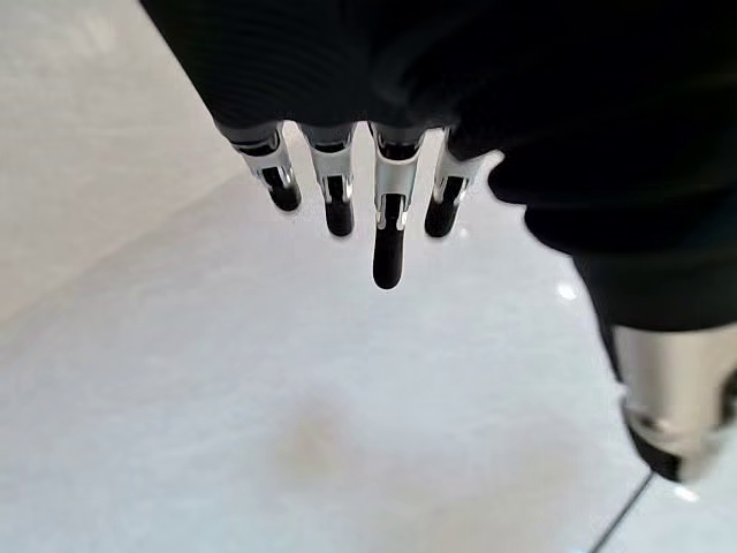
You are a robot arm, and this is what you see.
What is the distance between point 331,474 and point 114,444, measured point to point? Report lengths in cm. Roughly is fine. Format: JSON
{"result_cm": 36}

Estimate the camera's range to point 575,300. Report lengths in cm. Roughly is fine. Format: JSON
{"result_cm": 68}

Measure point 697,475 to point 560,485, straight line. Report lengths in cm. Roughly is fine. Format: JSON
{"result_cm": 34}

dist point 613,492 to point 608,315? Report lengths in cm. Roughly is fine. Format: JSON
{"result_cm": 47}

Camera distance of point 114,444? Report lengths in cm. Roughly is fine. Format: JSON
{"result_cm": 58}

Given point 697,475 and point 613,492, return the one closer to the camera. Format: JSON
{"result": "point 697,475"}

Depth to point 608,315, please. Report lengths in cm. Roughly is fine. Format: JSON
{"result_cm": 15}

